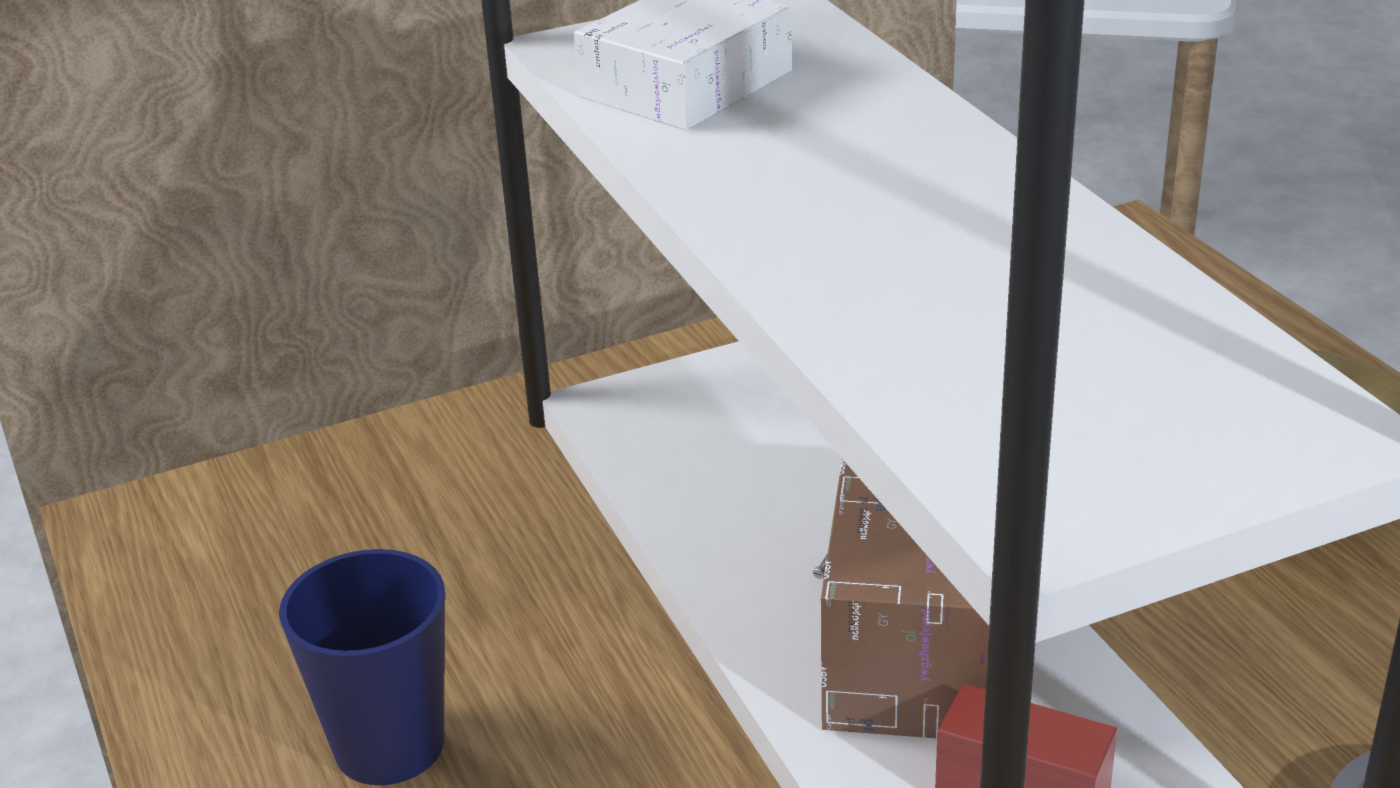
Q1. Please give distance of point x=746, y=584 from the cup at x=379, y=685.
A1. Around 19.5cm.

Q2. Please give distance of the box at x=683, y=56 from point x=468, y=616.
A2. Around 28.9cm.

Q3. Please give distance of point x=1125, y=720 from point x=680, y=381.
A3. Around 33.7cm.

